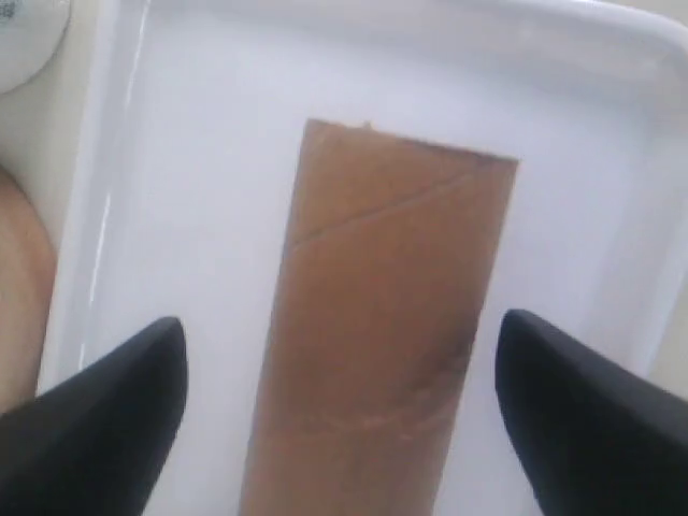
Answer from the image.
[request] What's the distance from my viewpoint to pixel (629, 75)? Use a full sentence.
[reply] Measured from the camera, pixel (629, 75) is 6.1 inches away.
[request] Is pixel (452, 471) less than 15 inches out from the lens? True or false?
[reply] True.
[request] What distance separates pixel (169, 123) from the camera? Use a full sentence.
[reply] The distance between the lens and pixel (169, 123) is 7.2 inches.
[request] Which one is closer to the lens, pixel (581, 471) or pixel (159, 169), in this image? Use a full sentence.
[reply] Out of pixel (581, 471) and pixel (159, 169), closest to the camera is pixel (581, 471).
